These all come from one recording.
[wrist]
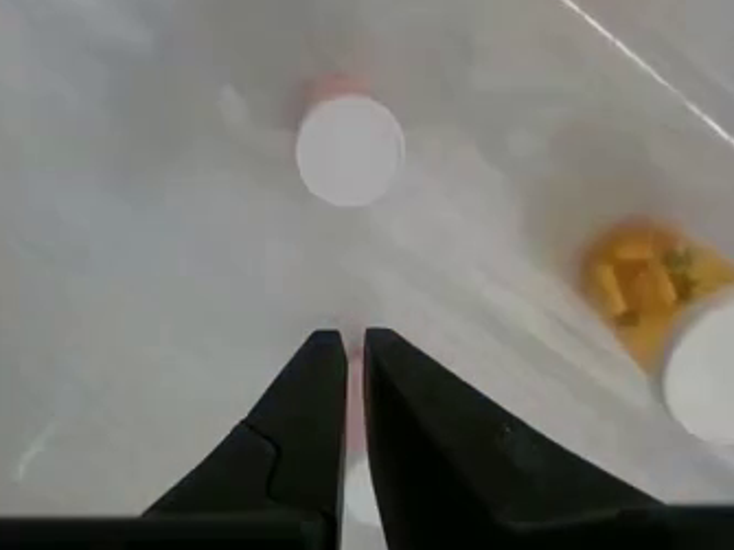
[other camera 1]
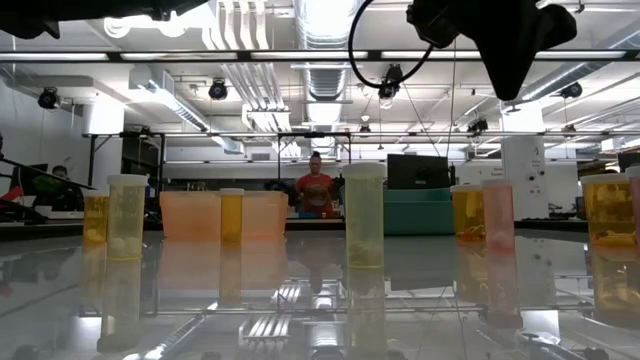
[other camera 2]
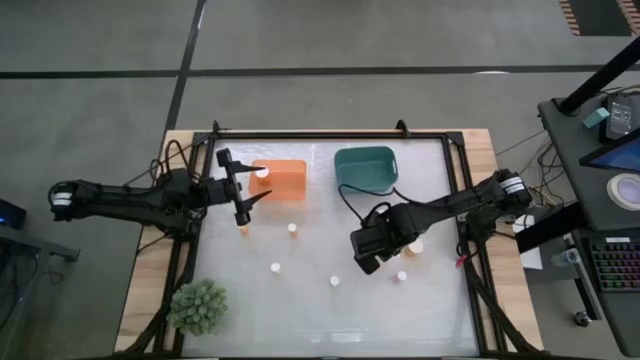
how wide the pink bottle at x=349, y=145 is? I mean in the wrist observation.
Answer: Somewhere near 2.5 cm.
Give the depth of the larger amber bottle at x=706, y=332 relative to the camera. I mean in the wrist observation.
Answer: Around 17.2 cm.
